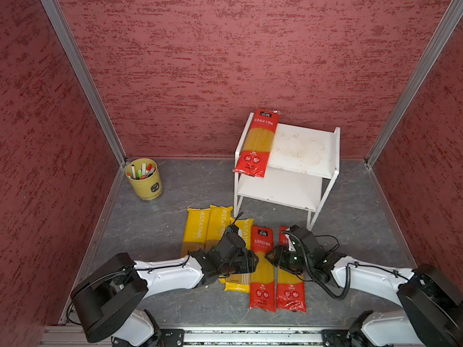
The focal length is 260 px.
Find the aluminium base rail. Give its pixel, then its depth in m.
(184, 344), 0.763 m
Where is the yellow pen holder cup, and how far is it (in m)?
(143, 173), 1.030 m
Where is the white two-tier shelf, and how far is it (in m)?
(303, 167), 0.758 m
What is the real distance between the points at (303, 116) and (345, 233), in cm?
49.7
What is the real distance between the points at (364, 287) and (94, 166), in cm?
101.2
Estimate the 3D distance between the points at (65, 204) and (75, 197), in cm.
6.0
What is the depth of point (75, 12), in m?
0.787
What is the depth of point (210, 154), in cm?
125.8
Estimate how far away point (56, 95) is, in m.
0.818
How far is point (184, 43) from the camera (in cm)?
85.2
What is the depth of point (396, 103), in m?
1.030
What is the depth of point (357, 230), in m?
1.006
